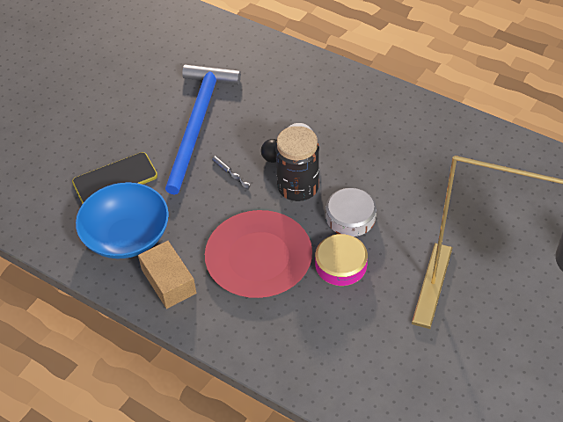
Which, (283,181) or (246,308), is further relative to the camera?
(283,181)

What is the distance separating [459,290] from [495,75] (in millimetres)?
1586

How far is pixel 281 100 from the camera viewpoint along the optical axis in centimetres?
178.4

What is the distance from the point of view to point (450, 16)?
311.9cm

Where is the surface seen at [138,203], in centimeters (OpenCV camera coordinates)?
(-24.8, -1.3, 161.8)

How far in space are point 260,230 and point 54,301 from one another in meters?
1.06

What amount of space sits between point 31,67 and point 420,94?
0.77 metres

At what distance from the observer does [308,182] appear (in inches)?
62.57

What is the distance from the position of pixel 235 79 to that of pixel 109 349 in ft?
2.96

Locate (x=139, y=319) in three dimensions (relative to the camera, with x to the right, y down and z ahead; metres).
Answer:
(-0.227, 0.173, 1.490)

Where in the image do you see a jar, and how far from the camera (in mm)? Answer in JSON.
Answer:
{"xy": [297, 163], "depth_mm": 1546}

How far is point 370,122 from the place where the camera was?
174.1 centimetres

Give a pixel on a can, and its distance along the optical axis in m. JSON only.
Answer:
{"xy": [351, 212], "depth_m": 1.567}

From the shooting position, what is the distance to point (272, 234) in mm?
1582

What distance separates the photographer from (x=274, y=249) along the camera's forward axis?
156.3 cm

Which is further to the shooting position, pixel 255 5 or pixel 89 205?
pixel 255 5

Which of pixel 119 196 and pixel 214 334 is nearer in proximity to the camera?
pixel 214 334

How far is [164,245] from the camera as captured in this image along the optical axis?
1.52 m

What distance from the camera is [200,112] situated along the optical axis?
1737mm
